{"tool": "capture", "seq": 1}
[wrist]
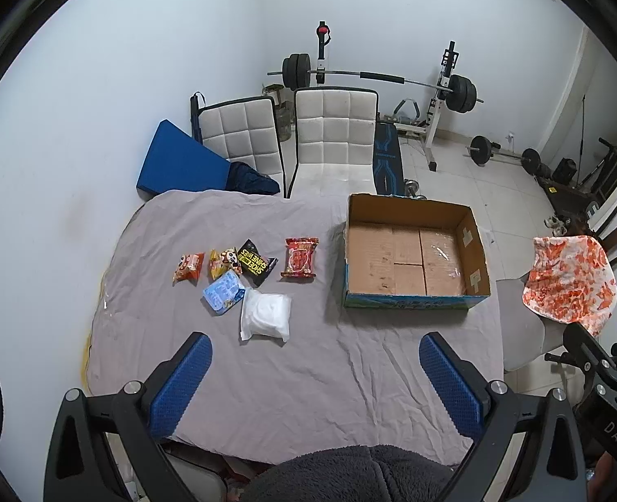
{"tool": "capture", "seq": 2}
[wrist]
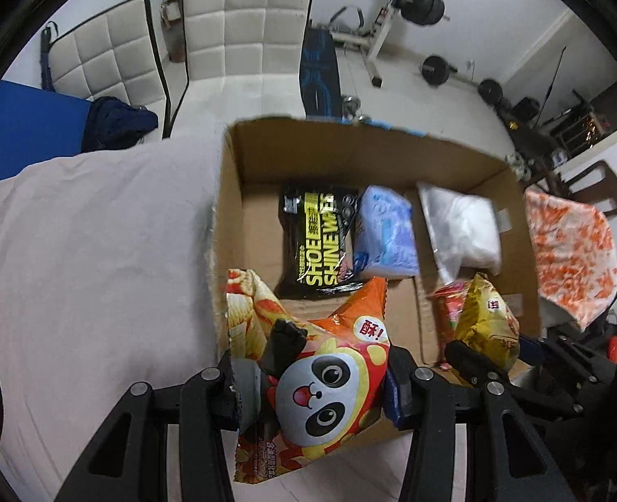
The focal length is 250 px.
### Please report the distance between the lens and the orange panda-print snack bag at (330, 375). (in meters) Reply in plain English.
Roughly 0.074m from the viewpoint.

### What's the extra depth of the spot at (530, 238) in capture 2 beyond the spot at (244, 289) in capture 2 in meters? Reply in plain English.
By about 0.125m.

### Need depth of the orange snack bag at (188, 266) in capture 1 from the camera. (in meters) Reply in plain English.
Roughly 0.587m from the viewpoint.

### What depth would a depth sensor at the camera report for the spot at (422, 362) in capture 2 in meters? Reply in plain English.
Looks like 0.267m.

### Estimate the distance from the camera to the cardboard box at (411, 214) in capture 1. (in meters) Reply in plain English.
That's 0.620m.

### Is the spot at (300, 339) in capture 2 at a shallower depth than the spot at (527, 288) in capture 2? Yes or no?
yes

